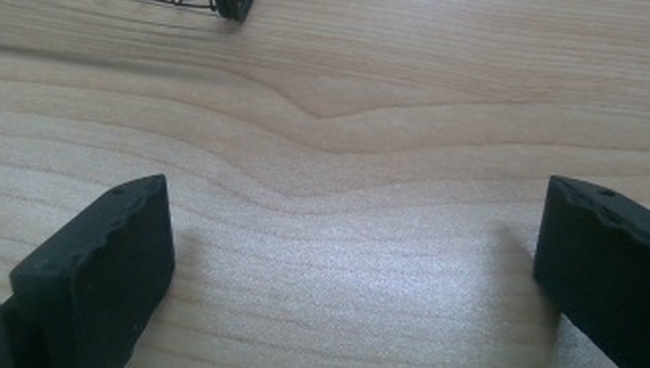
The photo places point (229, 343) at a depth of ten centimetres.
The straight-line distance between point (187, 176) and point (173, 295) is three centimetres.
Measured from the camera, point (537, 0) sits behind point (466, 349) by five centimetres.
Relative to the camera, point (531, 176) sits at a depth of eleven centimetres.
As far as I can tell, point (173, 295) is ten centimetres from the camera.
In camera coordinates, point (434, 96) has a depth of thirteen centimetres.
Seen from the camera, point (187, 176) lies at a depth of eleven centimetres.
